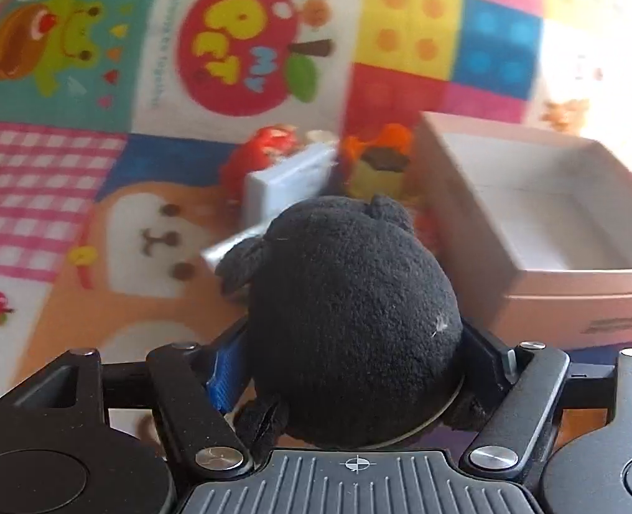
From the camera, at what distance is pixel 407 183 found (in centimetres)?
34.1

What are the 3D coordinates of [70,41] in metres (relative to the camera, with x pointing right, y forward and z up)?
(-0.244, 0.371, 0.200)

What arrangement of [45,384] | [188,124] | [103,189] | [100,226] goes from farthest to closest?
[188,124] → [103,189] → [100,226] → [45,384]

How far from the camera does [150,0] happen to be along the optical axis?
0.38m

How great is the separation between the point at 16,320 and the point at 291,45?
0.33 meters

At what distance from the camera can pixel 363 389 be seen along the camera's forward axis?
10.7 centimetres

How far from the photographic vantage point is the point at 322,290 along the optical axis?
0.11m

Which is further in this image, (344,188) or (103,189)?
(344,188)

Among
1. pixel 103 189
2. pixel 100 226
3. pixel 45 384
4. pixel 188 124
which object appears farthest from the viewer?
pixel 188 124

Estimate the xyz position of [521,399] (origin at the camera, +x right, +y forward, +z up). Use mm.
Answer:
(37, 76, -27)

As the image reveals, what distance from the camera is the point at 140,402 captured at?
0.294ft

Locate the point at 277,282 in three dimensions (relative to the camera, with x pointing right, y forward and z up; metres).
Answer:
(-0.010, 0.119, -0.007)

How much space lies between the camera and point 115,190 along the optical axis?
336mm

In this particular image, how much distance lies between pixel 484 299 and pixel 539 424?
189 millimetres

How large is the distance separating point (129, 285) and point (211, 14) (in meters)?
0.27

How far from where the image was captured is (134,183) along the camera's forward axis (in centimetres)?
34.5

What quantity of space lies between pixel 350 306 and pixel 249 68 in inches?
13.82

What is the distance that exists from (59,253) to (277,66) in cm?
25.5

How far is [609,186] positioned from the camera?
368 mm

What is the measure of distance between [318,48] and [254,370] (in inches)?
14.28

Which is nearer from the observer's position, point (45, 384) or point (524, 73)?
point (45, 384)

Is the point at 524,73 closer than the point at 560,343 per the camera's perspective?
No

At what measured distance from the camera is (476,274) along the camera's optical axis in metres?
0.26
